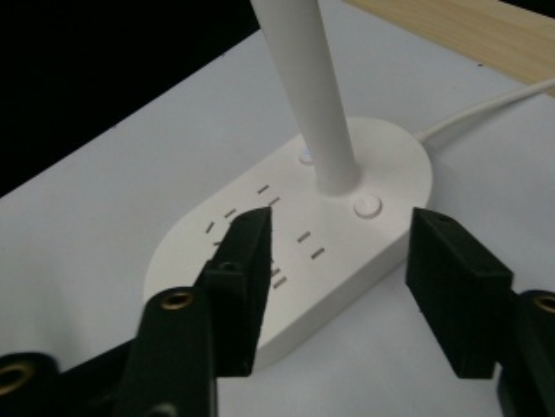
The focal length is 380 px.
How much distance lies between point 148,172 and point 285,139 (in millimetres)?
119

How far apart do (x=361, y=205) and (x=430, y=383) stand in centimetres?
9.2

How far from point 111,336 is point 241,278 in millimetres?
210

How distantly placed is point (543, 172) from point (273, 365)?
7.43 inches

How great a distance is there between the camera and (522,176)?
0.694 feet

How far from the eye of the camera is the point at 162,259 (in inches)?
8.85

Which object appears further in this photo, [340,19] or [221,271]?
[340,19]

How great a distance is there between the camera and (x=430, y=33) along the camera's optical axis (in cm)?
33.7

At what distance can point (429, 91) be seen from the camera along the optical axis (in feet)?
0.89

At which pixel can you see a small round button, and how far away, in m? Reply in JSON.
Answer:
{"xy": [368, 207], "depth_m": 0.197}

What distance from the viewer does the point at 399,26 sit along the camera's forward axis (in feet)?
1.05

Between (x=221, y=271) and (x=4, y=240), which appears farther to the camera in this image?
(x=4, y=240)

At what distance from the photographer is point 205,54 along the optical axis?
437 mm

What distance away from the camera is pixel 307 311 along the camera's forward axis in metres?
0.18

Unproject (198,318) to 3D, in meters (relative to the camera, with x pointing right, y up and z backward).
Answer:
(-0.013, -0.018, -0.064)

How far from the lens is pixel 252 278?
0.08 meters

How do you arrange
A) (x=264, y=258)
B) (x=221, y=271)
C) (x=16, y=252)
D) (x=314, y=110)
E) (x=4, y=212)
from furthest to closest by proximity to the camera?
(x=4, y=212)
(x=16, y=252)
(x=314, y=110)
(x=264, y=258)
(x=221, y=271)

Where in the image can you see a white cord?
(541, 84)

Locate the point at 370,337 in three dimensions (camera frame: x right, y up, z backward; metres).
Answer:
(0.048, -0.067, -0.192)
